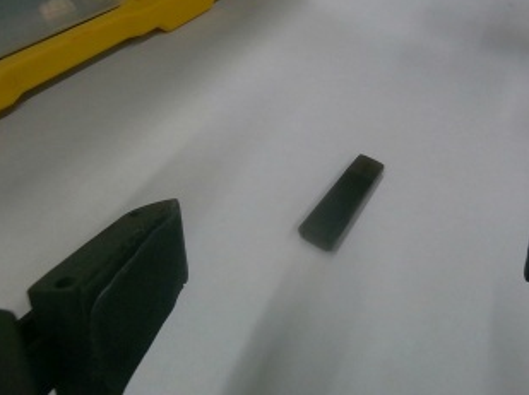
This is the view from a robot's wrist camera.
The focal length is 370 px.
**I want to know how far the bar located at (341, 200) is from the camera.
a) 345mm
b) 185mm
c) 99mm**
b

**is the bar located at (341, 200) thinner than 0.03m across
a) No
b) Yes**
b

